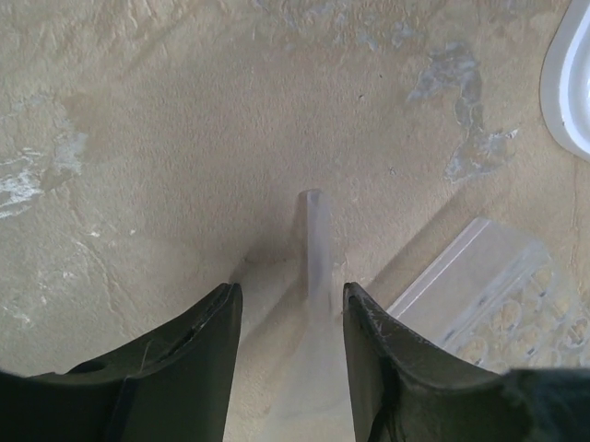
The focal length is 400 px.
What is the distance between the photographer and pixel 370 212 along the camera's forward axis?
0.159m

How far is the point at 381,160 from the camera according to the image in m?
0.154

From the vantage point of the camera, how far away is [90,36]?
121mm

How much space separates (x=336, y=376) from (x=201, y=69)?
0.454 ft

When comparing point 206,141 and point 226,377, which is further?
point 206,141

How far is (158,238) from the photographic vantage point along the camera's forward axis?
5.61 inches

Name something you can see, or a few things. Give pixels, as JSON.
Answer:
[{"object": "clear glass funnel", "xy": [313, 241]}]

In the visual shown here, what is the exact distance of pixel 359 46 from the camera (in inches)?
5.50

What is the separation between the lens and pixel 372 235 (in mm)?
162

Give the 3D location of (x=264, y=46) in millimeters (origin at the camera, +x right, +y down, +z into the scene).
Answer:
(-10, -58, 133)

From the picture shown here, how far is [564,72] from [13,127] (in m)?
0.197

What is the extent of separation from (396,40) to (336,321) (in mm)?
114

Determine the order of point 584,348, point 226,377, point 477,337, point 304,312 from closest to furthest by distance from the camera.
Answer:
1. point 226,377
2. point 304,312
3. point 477,337
4. point 584,348

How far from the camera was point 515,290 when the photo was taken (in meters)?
0.189

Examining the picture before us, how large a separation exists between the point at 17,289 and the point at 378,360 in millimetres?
125

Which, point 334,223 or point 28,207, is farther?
point 334,223

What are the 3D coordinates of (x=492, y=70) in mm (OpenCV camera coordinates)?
(79, -60, 154)

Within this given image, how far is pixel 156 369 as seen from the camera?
0.070m
